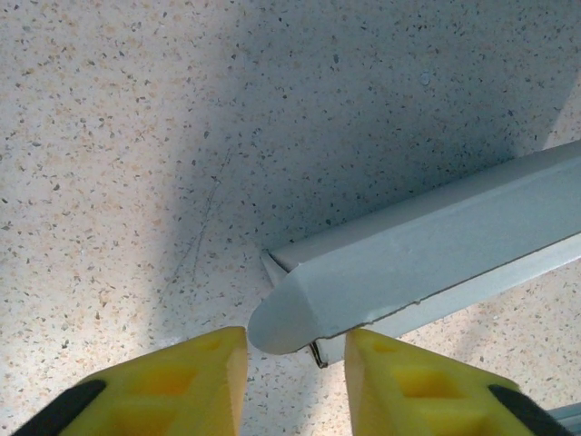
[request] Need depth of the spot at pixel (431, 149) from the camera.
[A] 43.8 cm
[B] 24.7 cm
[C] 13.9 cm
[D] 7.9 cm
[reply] [B] 24.7 cm
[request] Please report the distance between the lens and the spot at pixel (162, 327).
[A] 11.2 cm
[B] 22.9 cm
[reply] [B] 22.9 cm
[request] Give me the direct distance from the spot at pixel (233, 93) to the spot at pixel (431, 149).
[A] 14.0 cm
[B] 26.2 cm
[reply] [A] 14.0 cm
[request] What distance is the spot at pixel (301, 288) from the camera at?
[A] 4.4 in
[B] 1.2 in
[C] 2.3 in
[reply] [A] 4.4 in
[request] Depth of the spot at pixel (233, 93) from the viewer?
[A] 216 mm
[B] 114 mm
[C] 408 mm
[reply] [A] 216 mm
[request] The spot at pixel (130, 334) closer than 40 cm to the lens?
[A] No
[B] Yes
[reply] [B] Yes
